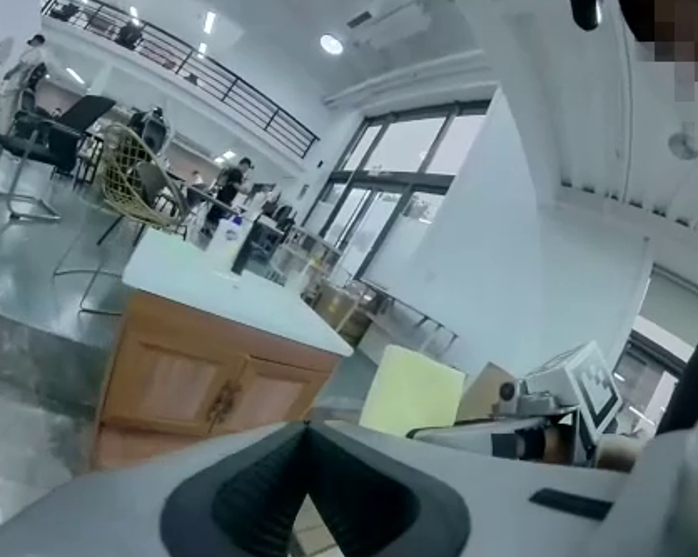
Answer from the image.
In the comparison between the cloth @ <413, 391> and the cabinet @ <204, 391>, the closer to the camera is the cloth.
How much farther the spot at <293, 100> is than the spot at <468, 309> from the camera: 10.9 ft.
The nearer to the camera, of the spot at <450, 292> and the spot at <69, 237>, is the spot at <69, 237>.
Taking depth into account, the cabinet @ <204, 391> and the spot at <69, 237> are 5.5 ft apart.
